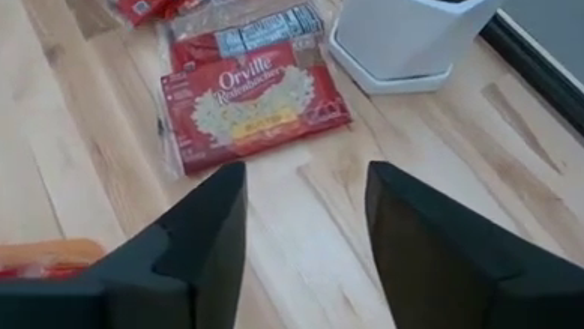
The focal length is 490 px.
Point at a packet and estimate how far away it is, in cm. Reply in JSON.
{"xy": [254, 99], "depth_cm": 45.3}
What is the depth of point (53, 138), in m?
0.452
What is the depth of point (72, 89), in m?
0.480
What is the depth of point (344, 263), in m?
0.394
